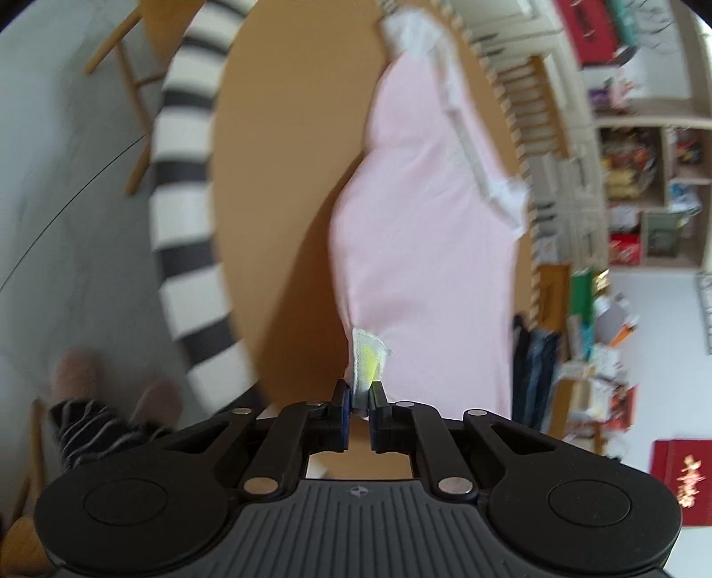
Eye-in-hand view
Tell me how far into the scene the surface at (514, 157) sits, measured from the camera. Round it. Answer in a sentence. It's roughly 0.70 m from the lens.
Need depth of the surface at (305, 271) from the camera. Round it. Tell me briefly. Depth: 0.23 m.
How far does the surface at (196, 177) lie from the point of view of this shot? Round it. Answer in a sentence. It's roughly 0.16 m from the lens.
